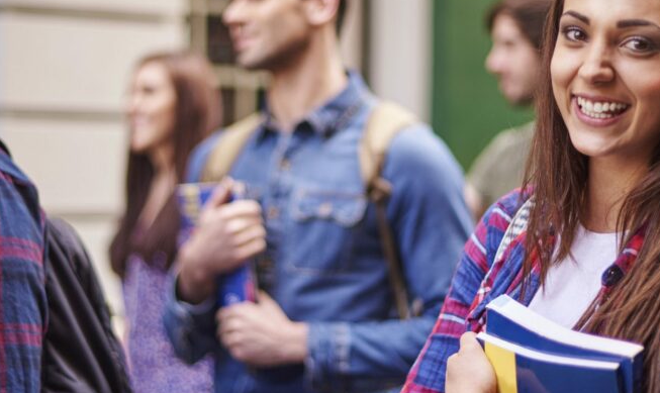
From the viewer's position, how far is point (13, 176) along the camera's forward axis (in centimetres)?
219

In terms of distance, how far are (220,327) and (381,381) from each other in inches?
17.5

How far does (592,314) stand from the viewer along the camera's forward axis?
1.74 metres

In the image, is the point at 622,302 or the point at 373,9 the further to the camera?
the point at 373,9

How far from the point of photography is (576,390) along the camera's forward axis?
163cm

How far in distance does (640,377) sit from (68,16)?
4.99m

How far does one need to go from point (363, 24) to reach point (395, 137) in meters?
4.11

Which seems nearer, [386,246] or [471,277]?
[471,277]

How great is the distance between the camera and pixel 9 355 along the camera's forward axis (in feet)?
6.89

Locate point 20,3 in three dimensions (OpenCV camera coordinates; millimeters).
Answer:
(-1531, -956, 5992)

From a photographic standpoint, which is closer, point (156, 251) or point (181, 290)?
point (181, 290)

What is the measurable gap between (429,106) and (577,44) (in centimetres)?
536

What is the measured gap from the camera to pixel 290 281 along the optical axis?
10.5 feet

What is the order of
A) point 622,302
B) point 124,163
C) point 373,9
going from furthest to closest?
point 373,9 > point 124,163 > point 622,302

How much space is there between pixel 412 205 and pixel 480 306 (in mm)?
1163

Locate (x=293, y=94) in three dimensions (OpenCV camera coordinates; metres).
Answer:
(-0.10, -0.29, 3.44)

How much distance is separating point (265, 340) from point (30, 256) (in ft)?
3.29

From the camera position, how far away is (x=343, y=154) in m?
3.27

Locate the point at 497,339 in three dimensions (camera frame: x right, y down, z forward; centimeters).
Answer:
(25, 21, 176)

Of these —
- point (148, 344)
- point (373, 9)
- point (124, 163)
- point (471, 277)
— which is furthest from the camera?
point (373, 9)

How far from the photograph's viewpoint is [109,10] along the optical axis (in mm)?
6286

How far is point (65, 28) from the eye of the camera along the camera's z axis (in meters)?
6.14

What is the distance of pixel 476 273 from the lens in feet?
6.64
